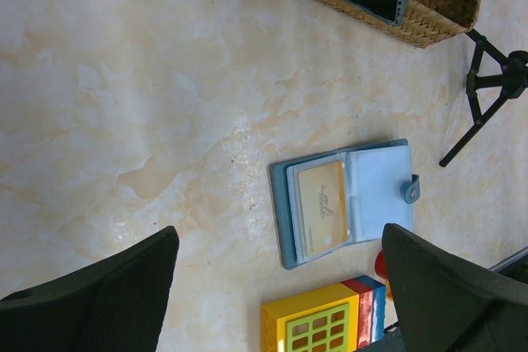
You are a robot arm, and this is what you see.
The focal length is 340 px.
### Please determine whether the tan-yellow card exceeds 0.3 m in straight-line distance from the gripper's fingertips. Return a boolean.
false

### Which way in the frame, right or left, does the thin black stand at (x=518, y=76) need to be nudged to align with the gripper?
left

### For reaching the tan-yellow card, does the thin black stand at (x=518, y=76) go up or down in the picture?
down

